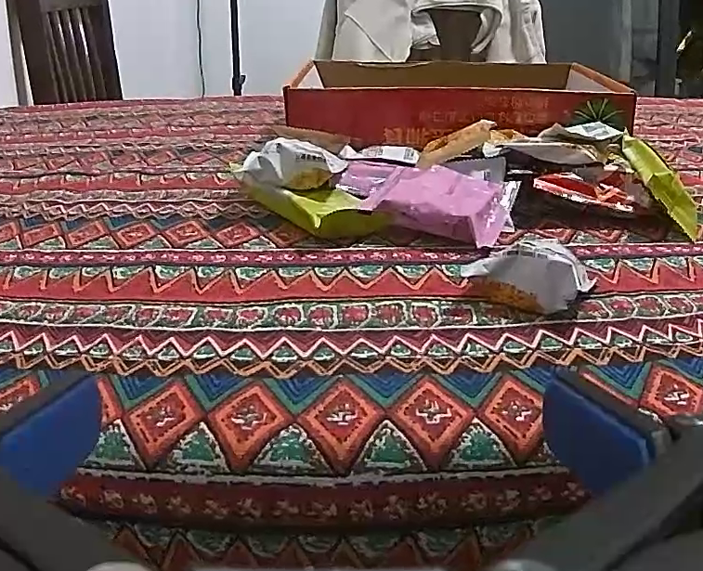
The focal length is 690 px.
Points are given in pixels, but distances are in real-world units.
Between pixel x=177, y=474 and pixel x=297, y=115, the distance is 405 mm.
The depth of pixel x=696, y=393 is 271 mm.
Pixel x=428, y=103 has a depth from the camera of 583 mm.
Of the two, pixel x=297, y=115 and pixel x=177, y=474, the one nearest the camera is pixel x=177, y=474.
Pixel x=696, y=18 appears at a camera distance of 3425 mm.
